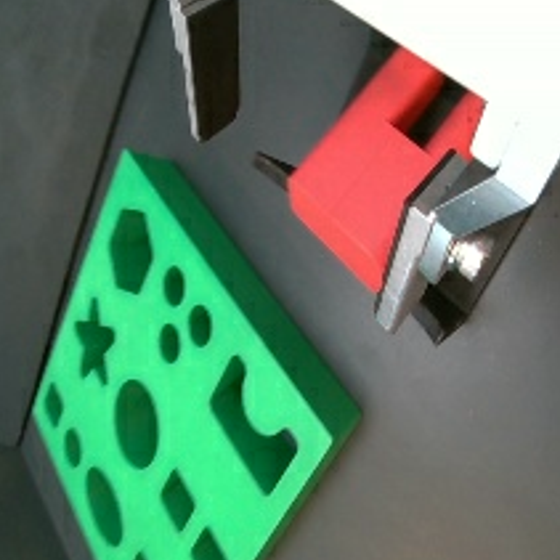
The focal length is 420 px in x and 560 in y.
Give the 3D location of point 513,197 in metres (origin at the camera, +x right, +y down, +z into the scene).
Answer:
(0.051, -0.013, 0.091)

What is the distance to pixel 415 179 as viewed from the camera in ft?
0.644

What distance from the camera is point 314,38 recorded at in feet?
0.956

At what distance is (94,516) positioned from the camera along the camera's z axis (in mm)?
354

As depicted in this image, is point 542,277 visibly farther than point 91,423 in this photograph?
No

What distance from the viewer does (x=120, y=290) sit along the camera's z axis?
12.92 inches

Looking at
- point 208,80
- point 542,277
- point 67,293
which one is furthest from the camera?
point 67,293

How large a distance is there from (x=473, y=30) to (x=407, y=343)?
209mm

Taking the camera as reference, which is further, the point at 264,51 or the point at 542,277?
the point at 264,51

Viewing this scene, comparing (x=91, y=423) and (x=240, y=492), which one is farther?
(x=91, y=423)

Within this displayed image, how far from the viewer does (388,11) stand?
7.7 centimetres

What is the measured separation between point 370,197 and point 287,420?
11.3cm

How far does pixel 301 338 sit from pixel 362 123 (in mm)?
125

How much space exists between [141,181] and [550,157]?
28.2 cm

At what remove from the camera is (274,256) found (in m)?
0.311

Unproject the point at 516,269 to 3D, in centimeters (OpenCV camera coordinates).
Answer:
(12.9, -0.4, 23.0)

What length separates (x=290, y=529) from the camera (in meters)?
0.307

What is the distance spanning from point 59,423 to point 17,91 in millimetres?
232

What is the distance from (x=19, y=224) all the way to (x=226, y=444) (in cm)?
29.4

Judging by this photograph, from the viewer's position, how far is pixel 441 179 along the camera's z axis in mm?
108

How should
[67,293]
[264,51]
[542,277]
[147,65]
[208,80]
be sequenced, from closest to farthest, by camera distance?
[208,80] → [542,277] → [264,51] → [147,65] → [67,293]

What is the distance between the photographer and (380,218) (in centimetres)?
19.1

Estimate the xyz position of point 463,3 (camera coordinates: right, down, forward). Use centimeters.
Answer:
(2.9, -3.3, 6.7)
